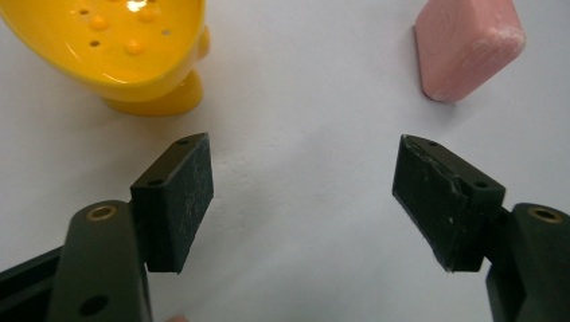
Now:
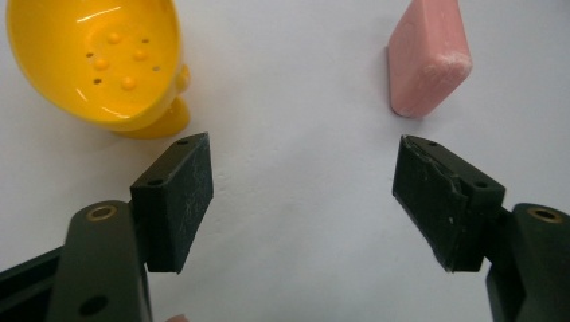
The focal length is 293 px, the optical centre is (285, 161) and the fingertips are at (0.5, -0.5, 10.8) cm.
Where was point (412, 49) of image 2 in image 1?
[453, 24]
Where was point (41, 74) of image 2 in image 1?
[25, 25]
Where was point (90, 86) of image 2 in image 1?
[87, 48]
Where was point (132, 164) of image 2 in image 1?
[138, 146]
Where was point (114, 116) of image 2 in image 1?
[118, 83]
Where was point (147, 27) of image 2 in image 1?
out of view
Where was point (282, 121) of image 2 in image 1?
[307, 101]
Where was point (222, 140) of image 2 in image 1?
[240, 120]
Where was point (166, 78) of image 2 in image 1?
[179, 42]
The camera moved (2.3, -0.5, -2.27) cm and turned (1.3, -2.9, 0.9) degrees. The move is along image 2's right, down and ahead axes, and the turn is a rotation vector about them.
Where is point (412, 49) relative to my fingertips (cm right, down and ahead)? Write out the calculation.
Same point in image 1: (453, 24)
Lens distortion: small
With the camera's turn undone = (453, 24) rotated by (-1.3, 2.9, -0.9) degrees = (469, 25)
Disparity in x = 469 - 412 = 57 px
Pixels from centre = 469 - 285 = 184 px
Depth = (focal length * move right - pixels from centre * move ahead) / disparity = (293 * 2.3 - 184 * (-2.27)) / 57 = (673.9 - (-417.68)) / 57 = 1091.58 / 57 = 19.2 cm
Right of the camera ≈ 8.4 cm
Down from the camera ≈ -7.4 cm
Offset = (right, down, depth) - fingertips = (8.4, -7.4, 19.2) - (0.5, -0.5, 10.8) = (7.9, -6.9, 8.4) cm
Is that point where the fingertips would close? no
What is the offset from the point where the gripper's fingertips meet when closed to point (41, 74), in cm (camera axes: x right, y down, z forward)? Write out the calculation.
Same point in image 1: (25, 25)
Lens distortion: small
With the camera's turn undone = (25, 25) rotated by (-1.3, 2.9, -0.9) degrees = (51, 42)
Disparity in y = 42 - 74 = -32 px
Pixels from centre = 42 - 161 = -119 px
Depth = (focal length * move down - pixels from centre * move ahead) / disparity = (293 * (-0.5) - (-119) * (-2.27)) / (-32) = (-146.5 - 270.13) / (-32) = -416.63 / (-32) = 13.0 cm
Right of the camera ≈ -11.0 cm
Down from the camera ≈ -3.9 cm
Offset = (right, down, depth) - fingertips = (-11.0, -3.9, 13.0) - (0.5, -0.5, 10.8) = (-11.5, -3.4, 2.2) cm
Is that point where the fingertips would close? no
